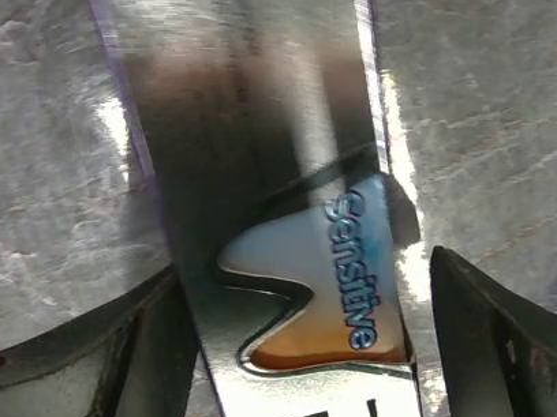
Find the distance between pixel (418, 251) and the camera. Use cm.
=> 15.9 cm.
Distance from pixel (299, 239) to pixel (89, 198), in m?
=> 0.065 m or so.
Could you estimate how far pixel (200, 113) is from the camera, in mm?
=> Maybe 105 mm.
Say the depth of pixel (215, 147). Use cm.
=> Roughly 10.8 cm.
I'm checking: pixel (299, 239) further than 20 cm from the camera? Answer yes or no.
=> No
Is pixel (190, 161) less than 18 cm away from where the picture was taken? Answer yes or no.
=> Yes
